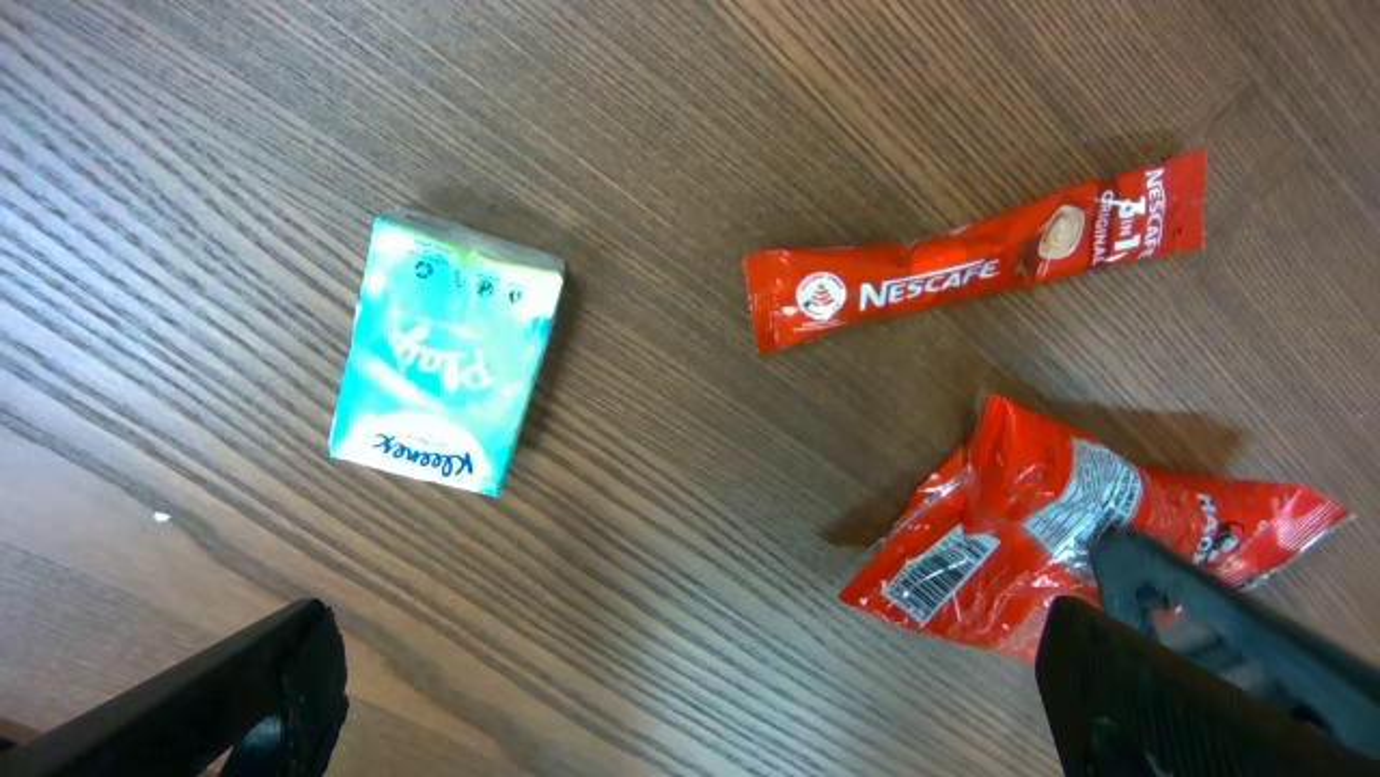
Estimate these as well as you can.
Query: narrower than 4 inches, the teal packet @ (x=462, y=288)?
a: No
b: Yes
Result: b
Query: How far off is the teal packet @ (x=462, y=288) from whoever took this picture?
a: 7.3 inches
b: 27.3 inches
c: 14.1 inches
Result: a
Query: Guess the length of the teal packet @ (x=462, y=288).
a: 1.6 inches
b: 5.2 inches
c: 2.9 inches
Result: c
